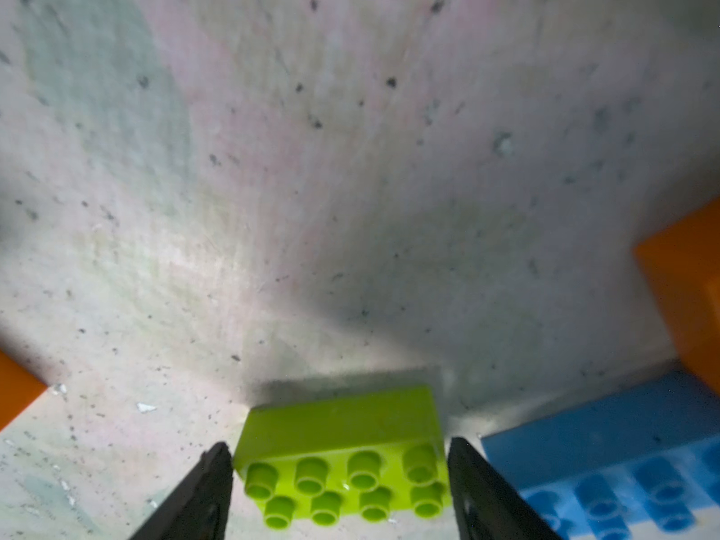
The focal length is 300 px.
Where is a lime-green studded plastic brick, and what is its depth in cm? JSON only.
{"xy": [341, 456], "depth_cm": 9.1}
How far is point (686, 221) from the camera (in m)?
0.07
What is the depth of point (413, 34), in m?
0.06
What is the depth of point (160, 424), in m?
0.12
